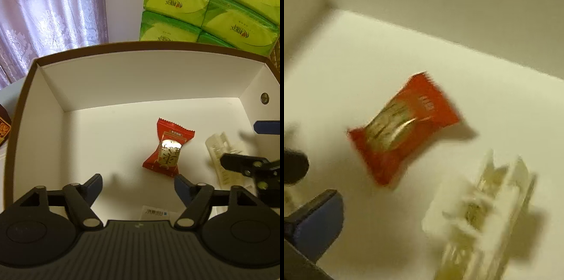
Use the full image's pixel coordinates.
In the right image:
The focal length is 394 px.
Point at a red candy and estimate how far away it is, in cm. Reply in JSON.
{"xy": [403, 129], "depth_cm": 23.4}
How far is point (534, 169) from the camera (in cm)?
23.6
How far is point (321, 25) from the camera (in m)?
0.330
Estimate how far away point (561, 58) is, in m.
0.246
